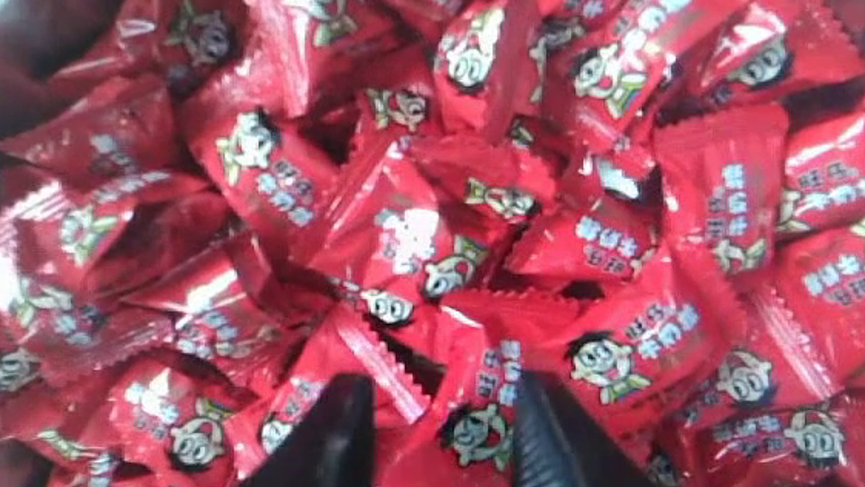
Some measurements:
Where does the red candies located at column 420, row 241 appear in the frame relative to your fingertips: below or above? above
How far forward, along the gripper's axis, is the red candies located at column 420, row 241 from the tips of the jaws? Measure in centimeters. 3.4 centimeters
